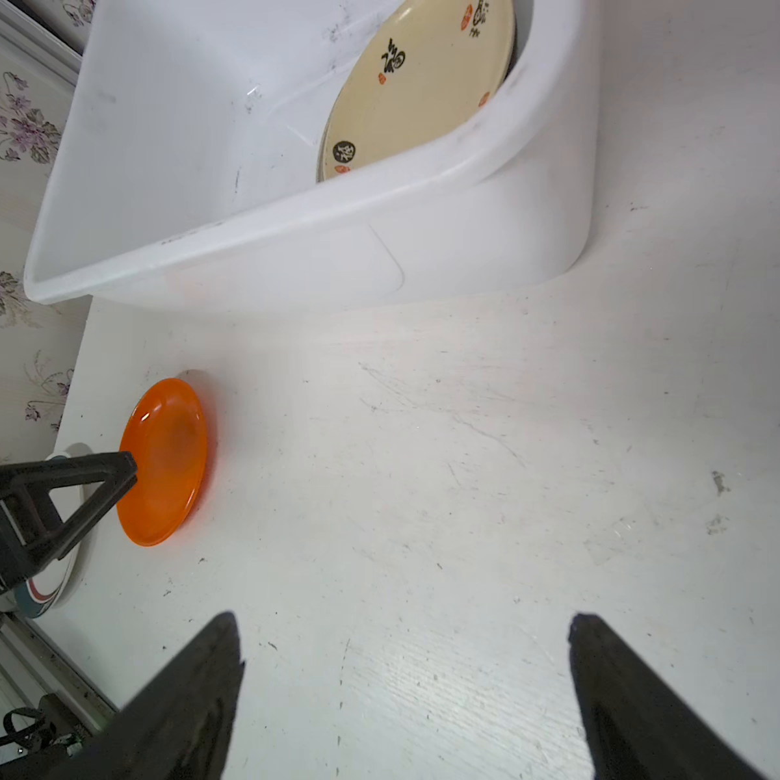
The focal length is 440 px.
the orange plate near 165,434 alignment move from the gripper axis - 24.4cm left / 15.7cm down
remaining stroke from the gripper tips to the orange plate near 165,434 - 32.3cm
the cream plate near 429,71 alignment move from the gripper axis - 1.9cm right / 13.3cm up
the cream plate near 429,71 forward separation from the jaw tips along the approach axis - 28.4cm
